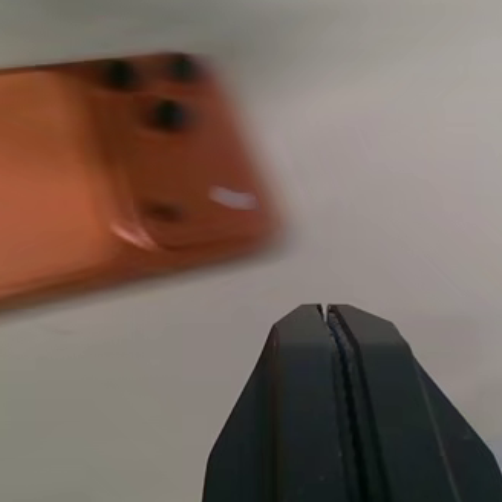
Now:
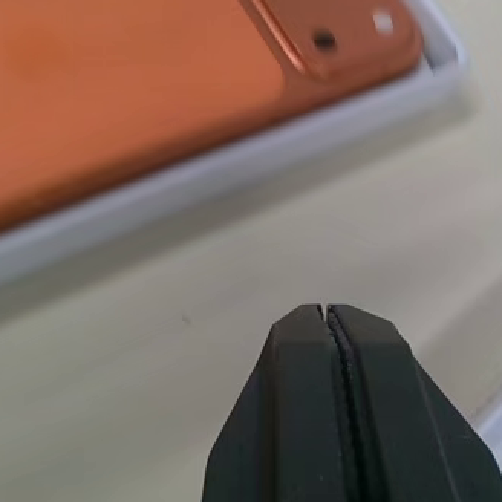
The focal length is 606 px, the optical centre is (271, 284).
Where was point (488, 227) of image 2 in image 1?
out of view
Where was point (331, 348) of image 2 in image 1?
on the gripper
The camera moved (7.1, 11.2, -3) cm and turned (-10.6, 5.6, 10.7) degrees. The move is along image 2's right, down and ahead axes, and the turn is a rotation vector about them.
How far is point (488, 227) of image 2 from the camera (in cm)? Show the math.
Match in image 1: out of view, so can't triangulate
Depth by eye: about 19.0 cm
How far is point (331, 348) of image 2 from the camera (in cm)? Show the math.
Match in image 1: it moves with the camera, so can't triangulate
Depth by eye: about 7.8 cm
